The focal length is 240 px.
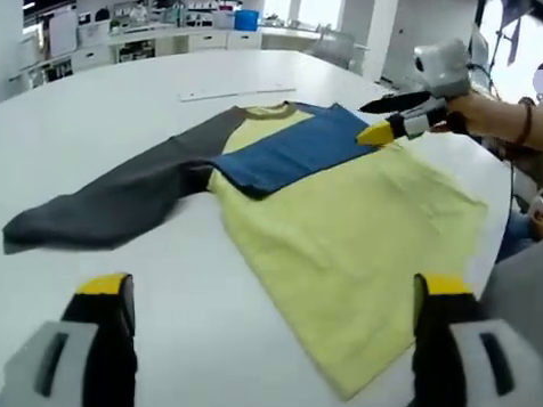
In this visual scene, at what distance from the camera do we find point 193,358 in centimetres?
14.1

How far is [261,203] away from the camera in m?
0.259

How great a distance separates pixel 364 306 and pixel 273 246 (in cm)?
10.0

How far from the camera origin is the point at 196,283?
187 millimetres

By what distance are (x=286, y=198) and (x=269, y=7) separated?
740.4 centimetres

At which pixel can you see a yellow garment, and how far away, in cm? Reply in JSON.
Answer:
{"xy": [354, 239], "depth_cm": 23.7}

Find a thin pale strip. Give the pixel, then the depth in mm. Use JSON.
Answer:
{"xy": [240, 91], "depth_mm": 515}

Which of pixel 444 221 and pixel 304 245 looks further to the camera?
pixel 444 221

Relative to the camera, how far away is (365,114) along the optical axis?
51.1 centimetres

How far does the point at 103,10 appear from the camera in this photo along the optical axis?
3439 millimetres

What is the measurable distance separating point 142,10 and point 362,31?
4873mm

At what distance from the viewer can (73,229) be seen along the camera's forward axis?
187mm

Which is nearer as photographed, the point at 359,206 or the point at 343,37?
the point at 359,206

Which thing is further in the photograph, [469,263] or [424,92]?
[424,92]

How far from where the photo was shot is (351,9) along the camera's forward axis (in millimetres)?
3368

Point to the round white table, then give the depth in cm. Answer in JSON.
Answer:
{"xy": [69, 125], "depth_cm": 34.4}

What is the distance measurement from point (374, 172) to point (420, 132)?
0.094 metres

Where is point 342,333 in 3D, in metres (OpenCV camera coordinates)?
(0.056, 0.105, 0.166)

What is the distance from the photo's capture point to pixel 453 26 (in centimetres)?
267.4

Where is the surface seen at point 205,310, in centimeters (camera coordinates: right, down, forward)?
(-5.0, 8.5, 17.0)
